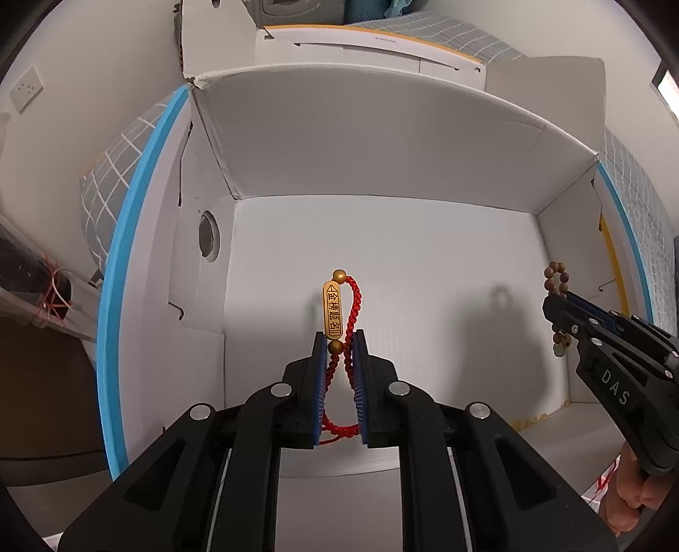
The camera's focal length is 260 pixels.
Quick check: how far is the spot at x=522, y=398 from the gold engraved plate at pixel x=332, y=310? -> 19.5 centimeters
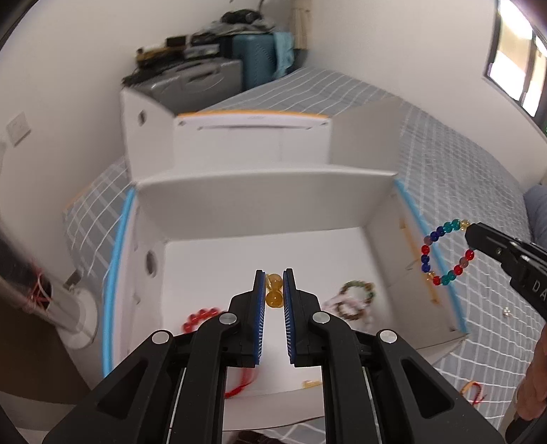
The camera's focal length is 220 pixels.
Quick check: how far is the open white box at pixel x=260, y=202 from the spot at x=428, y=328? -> 26.8 centimeters
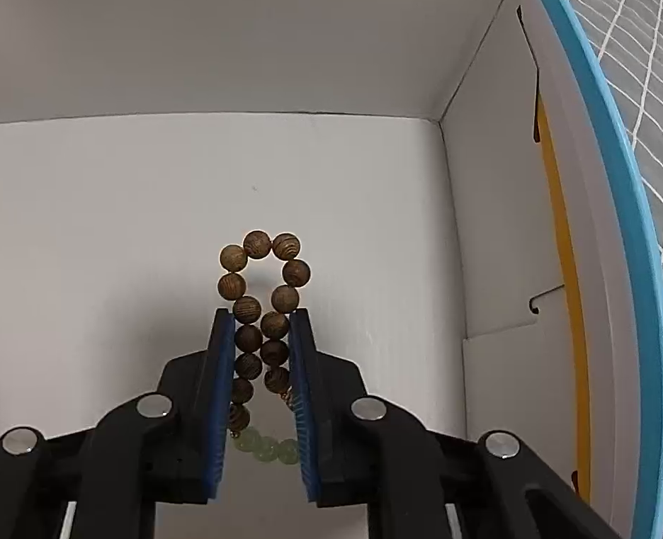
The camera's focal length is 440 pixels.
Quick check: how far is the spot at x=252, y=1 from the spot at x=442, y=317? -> 15.4 centimeters
